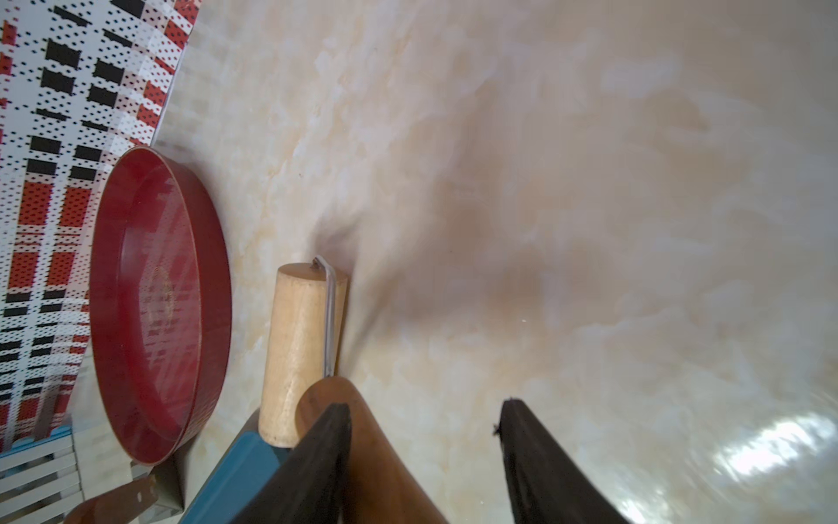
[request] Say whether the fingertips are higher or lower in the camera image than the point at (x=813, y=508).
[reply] higher
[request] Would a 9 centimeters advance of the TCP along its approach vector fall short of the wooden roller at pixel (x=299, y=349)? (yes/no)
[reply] no
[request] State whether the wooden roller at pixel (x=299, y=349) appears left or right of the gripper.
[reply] left
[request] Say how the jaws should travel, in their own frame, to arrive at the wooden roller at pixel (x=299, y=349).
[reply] left 6.9 centimeters, down 2.8 centimeters and forward 6.2 centimeters
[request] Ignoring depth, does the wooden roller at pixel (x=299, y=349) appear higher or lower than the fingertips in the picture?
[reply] higher
